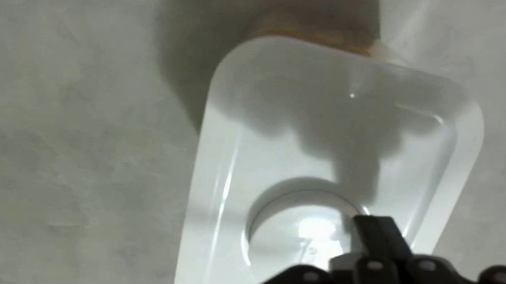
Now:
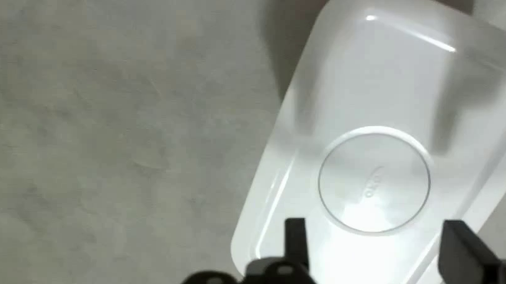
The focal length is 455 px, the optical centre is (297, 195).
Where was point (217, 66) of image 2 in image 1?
[111, 107]
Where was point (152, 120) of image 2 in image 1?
[54, 177]
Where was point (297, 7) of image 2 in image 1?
[180, 30]
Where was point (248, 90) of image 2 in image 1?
[150, 126]
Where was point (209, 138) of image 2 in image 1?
[122, 184]
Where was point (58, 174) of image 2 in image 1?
out of view
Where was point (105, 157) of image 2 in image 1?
[14, 226]
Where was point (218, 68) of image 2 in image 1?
[112, 110]
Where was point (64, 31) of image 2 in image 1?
out of view
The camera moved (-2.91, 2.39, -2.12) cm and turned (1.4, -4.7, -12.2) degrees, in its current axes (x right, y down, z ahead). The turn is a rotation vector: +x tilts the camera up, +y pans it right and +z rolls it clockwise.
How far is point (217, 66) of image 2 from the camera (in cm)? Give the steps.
In image 1: (111, 107)
Lens distortion: small
Corrected for the turn = (111, 107) rotated by (-1.4, 4.7, 12.2) degrees = (174, 89)
Parallax in x = 174 - 217 = -43 px
Pixels from centre = 174 - 297 = -123 px
Depth = (focal length · move right - pixels from centre · move ahead) / parallax = (455 · (-2.91) - (-123) · (-2.12)) / (-43) = (-1324.05 - 260.76) / (-43) = -1584.81 / (-43) = 36.9 cm
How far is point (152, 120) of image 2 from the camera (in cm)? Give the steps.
In image 1: (54, 177)
Lens distortion: small
Corrected for the turn = (54, 177) rotated by (-1.4, 4.7, 12.2) degrees = (108, 143)
Parallax in x = 108 - 152 = -44 px
Pixels from centre = 108 - 297 = -189 px
Depth = (focal length · move right - pixels from centre · move ahead) / parallax = (455 · (-2.91) - (-189) · (-2.12)) / (-44) = (-1324.05 - 400.68) / (-44) = -1724.73 / (-44) = 39.2 cm
